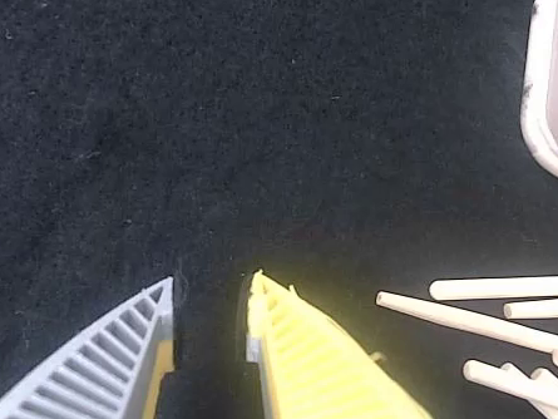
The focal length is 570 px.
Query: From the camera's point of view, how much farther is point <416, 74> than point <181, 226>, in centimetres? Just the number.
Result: 2.4
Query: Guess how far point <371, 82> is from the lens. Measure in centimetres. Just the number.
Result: 17.7
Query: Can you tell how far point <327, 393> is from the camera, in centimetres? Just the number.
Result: 9.7
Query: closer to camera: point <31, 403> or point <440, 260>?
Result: point <31, 403>
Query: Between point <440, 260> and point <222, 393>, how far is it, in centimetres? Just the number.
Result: 7.2
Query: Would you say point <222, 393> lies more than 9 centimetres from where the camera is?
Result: yes
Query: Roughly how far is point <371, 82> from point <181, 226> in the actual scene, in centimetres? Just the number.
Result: 7.3
